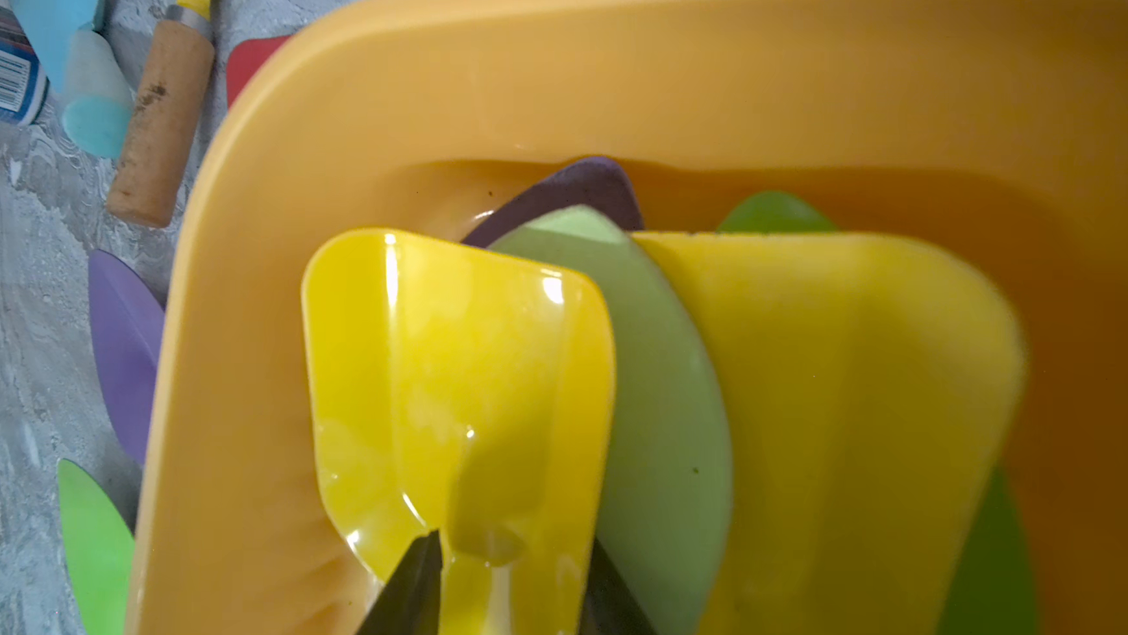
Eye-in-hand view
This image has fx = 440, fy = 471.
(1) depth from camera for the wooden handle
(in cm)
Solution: roughly 18 cm
